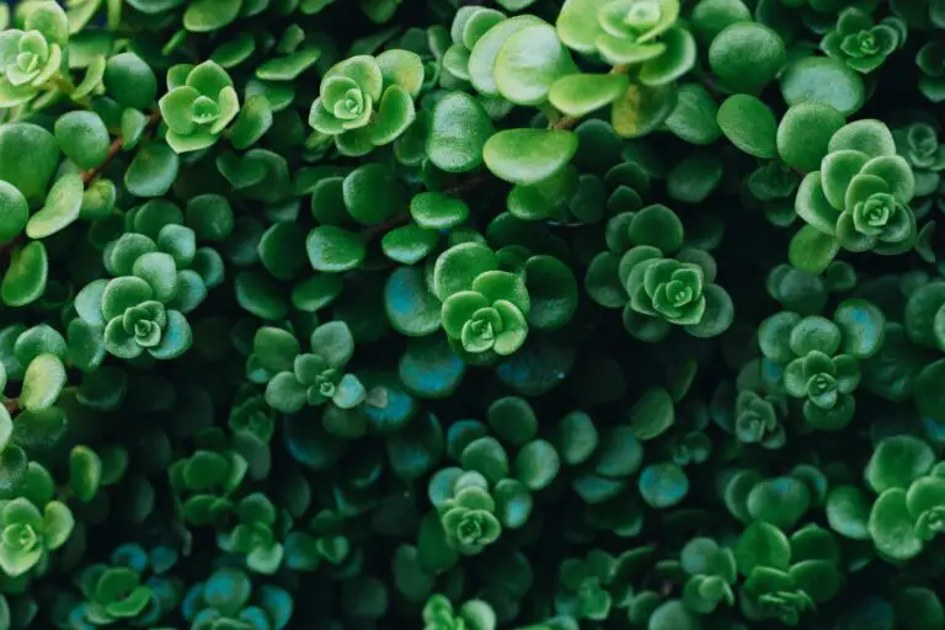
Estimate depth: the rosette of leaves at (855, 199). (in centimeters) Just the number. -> 27.2
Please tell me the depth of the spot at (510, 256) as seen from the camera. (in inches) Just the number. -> 11.5
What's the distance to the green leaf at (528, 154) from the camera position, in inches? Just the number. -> 10.7
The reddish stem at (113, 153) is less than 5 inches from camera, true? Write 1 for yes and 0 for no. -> 0
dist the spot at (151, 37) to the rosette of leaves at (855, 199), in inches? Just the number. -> 5.3
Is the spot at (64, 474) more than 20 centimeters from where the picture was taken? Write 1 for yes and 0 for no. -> 1
